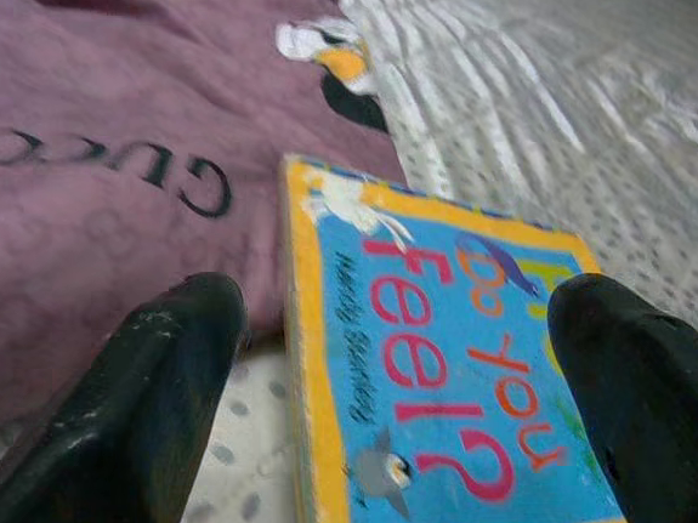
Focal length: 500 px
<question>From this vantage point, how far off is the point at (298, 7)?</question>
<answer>38.4cm</answer>
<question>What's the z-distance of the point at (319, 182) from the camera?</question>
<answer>21.6cm</answer>
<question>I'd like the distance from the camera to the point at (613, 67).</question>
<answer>57.9cm</answer>
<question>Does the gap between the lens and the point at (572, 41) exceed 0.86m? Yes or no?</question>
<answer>No</answer>
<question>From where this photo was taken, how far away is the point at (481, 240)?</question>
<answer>24.3cm</answer>
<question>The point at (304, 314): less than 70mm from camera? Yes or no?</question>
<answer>No</answer>
